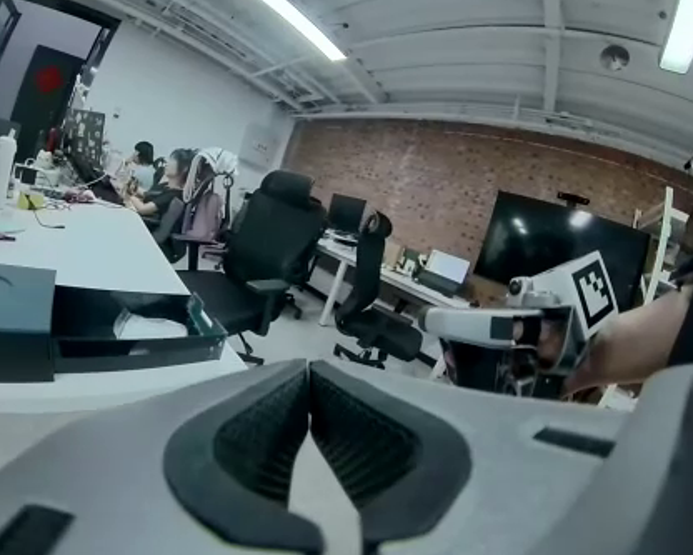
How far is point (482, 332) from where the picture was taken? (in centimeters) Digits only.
20.4

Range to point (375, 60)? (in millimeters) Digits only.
2263

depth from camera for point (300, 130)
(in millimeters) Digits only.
3909

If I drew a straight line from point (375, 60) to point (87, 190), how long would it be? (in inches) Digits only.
119.0

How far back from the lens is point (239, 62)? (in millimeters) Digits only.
2523

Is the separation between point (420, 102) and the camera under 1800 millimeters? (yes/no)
no

